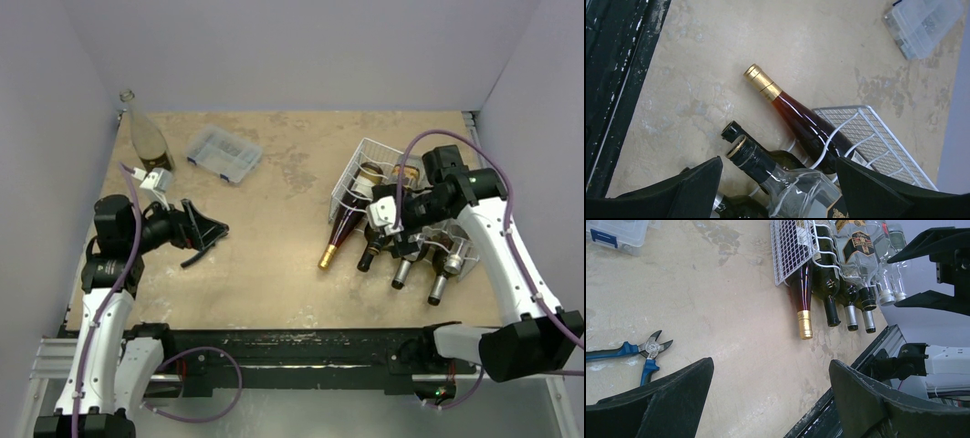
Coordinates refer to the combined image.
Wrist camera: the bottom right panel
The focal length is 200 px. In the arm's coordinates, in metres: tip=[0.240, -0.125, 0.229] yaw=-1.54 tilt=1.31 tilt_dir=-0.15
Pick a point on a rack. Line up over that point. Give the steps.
Rack: pixel (789, 247)
Spot straight below the gripper: (700, 390)
Offset right in the picture ≈ 0.132 m
Offset up in the picture ≈ 0.323 m
Picture right, in the arm's axes = (cos(yaw), sin(yaw)) = (cos(-1.54), sin(-1.54)) = (0.031, -1.000)
Picture up, in the arm's axes = (-sin(yaw), cos(yaw)) = (1.000, 0.031)
Move = offset right · picture right + offset up · picture up = 0.132 · (0.031, -1.000) + 0.323 · (1.000, 0.031) = (0.327, -0.122) m
Target = tip + move = (0.240, -0.125) + (0.327, -0.122) = (0.567, -0.247) m
Distance to move = √(0.327² + (-0.122)²) = 0.349 m
Lined up before moving (within 0.02 m)? 0.349 ≥ 0.02, so no
